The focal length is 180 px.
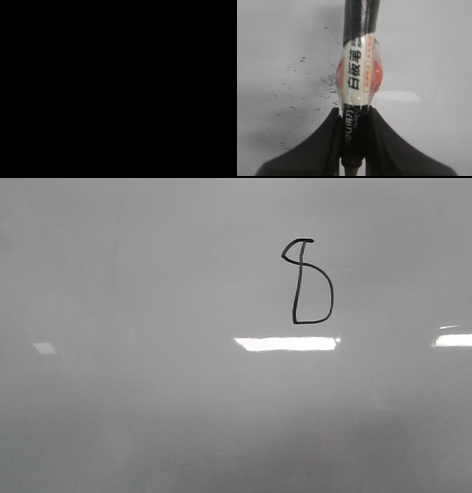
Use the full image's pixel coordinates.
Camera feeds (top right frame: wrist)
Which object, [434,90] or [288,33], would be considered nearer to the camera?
[288,33]

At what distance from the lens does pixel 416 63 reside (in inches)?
7.39

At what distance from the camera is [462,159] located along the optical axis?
10.71 inches

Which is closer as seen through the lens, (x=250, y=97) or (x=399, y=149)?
(x=399, y=149)

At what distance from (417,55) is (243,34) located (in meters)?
0.165

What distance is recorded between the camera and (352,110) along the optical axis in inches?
3.80

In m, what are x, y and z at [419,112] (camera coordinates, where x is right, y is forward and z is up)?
(0.081, 0.225, -0.040)

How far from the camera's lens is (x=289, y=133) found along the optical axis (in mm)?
237

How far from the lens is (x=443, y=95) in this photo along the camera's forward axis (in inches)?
8.34

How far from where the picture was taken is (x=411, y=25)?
0.541 feet

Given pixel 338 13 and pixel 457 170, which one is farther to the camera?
pixel 457 170

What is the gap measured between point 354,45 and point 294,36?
0.325 feet

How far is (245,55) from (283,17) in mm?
56

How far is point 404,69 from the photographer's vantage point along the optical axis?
0.191 metres

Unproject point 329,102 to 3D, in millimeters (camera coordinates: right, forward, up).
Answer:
(-29, 212, -26)

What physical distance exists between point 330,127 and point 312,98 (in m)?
0.128

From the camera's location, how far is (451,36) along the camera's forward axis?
172 millimetres
